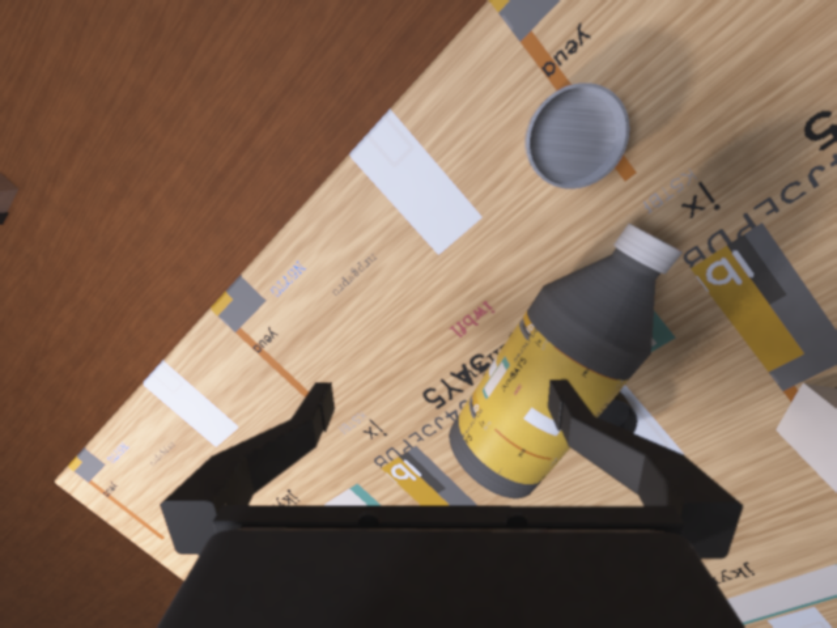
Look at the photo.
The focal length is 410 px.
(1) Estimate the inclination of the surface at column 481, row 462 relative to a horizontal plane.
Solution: 27°
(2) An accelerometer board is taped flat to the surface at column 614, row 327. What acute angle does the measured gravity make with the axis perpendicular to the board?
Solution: 32°
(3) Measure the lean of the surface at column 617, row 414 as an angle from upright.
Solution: 90°
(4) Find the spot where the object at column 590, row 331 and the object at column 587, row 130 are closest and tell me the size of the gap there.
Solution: 28 mm
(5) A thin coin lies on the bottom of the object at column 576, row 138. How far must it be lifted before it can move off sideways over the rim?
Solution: 18 mm
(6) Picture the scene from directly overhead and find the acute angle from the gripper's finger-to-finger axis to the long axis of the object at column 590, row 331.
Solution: 63°
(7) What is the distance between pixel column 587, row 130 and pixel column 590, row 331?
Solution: 113 mm
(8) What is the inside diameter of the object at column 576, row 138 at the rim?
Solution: 48 mm
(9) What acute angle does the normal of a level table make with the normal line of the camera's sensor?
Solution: 25°
